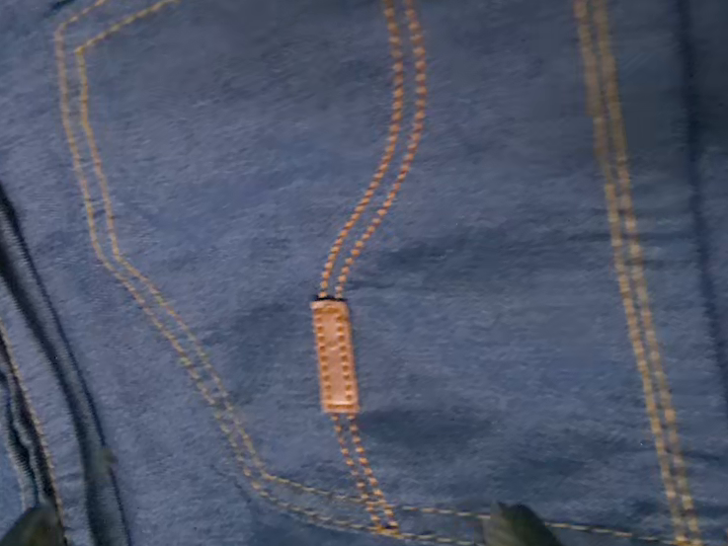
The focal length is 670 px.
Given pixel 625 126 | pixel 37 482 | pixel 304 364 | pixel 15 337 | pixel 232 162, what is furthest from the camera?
pixel 37 482

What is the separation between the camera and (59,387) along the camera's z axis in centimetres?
20.1

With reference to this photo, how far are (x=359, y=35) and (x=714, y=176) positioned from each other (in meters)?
0.070

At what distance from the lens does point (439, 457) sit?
0.571 ft

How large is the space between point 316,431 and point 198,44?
98 mm

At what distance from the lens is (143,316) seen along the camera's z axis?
0.184m

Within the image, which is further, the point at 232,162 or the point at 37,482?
the point at 37,482

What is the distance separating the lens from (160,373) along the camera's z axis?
0.192m

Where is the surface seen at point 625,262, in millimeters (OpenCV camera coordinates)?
(49, -3, 139)

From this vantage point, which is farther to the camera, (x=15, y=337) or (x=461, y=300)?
(x=15, y=337)

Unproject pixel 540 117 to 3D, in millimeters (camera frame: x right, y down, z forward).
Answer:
(33, -29, 132)

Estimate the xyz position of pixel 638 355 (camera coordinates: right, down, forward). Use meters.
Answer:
(0.053, 0.014, 0.146)

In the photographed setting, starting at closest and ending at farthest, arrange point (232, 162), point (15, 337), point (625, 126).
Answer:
point (625, 126), point (232, 162), point (15, 337)

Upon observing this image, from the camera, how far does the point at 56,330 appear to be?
196 mm

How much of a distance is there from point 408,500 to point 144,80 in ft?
0.389

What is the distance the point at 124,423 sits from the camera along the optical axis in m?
0.206

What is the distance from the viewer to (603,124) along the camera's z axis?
0.426 ft

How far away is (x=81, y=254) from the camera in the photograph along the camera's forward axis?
7.07 inches

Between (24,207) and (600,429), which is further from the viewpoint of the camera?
(24,207)

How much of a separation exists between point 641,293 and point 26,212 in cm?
15.7

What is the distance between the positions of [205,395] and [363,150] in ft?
0.283

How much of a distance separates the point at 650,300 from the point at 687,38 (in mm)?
47

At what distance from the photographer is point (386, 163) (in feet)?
0.467
